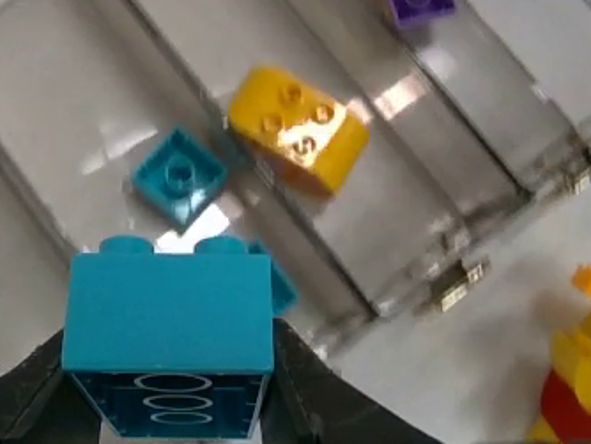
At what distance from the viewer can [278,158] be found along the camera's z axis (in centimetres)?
30.1

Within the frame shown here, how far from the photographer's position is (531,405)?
0.34m

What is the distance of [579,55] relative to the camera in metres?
0.38

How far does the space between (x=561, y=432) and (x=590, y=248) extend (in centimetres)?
9.4

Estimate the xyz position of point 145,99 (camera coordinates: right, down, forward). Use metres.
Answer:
(-0.072, -0.059, 0.331)

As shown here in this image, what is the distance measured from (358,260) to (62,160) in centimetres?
14.8

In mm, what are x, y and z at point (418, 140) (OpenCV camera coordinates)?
(59, -39, 350)

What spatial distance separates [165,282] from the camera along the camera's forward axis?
109 mm

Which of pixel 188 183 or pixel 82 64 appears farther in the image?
pixel 82 64

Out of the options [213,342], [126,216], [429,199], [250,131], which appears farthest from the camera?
[429,199]

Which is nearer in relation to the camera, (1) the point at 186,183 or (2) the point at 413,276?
(1) the point at 186,183

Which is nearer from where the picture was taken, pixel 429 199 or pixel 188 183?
pixel 188 183

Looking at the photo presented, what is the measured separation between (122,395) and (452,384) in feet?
0.78

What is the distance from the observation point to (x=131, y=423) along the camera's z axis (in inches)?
5.65

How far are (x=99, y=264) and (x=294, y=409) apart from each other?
0.04m

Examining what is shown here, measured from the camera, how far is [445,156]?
13.79 inches

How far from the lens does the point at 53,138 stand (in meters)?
0.32

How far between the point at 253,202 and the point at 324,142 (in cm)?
5.1

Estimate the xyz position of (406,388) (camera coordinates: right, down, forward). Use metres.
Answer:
(0.050, 0.077, 0.327)

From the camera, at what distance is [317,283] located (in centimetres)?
32.8

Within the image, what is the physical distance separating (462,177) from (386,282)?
0.06 metres

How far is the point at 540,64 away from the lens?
0.37m

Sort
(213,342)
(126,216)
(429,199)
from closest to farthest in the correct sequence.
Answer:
(213,342)
(126,216)
(429,199)
